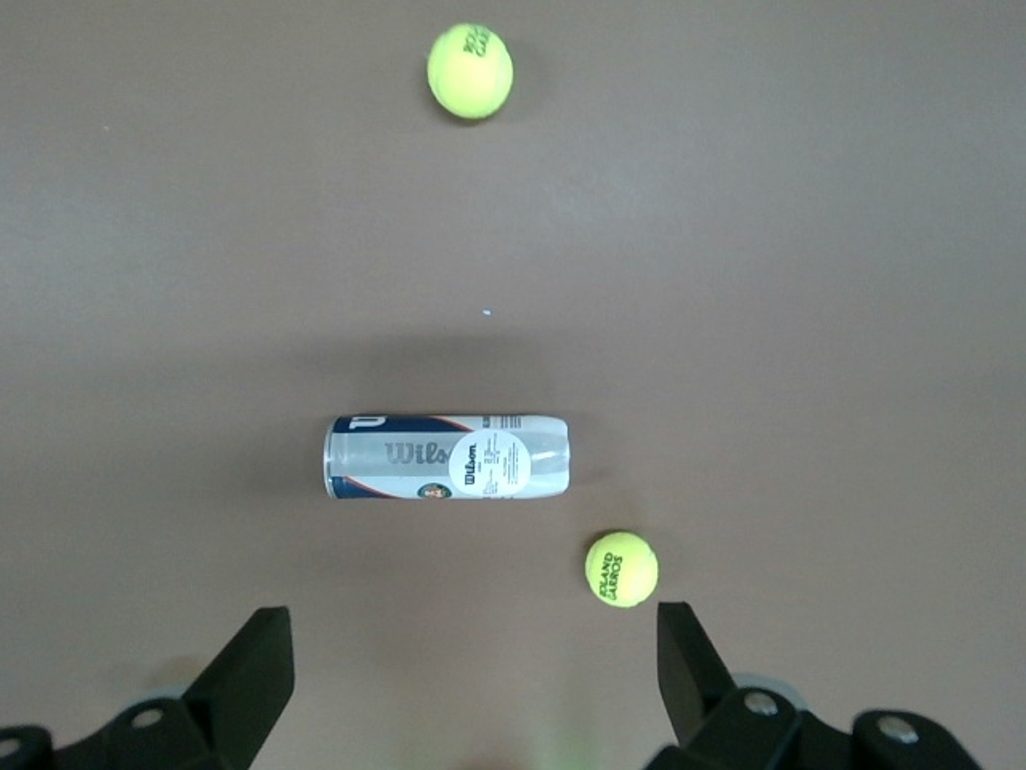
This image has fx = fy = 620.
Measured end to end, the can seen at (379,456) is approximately 21 cm.
